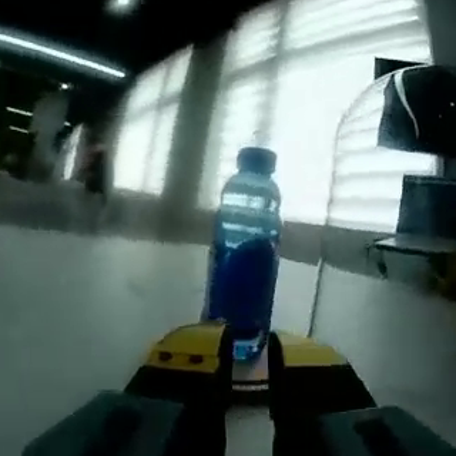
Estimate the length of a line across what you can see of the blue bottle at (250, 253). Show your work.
Real size ~ 6.6 cm
Endpoints: (211, 249), (278, 257)
Size in the image = sqrt((278 - 211)**2 + (257 - 249)**2) = 67 px
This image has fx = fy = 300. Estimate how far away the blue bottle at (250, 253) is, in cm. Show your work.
Distance = focal length * real size / size in the image = 300 * 6.6 / 67 = 29.6 cm
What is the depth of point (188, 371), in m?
0.08
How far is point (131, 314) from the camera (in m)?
0.40
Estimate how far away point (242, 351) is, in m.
0.27
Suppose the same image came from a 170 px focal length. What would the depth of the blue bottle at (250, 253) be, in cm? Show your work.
Distance = focal length * real size / size in the image = 170 * 6.6 / 67 = 16.7 cm
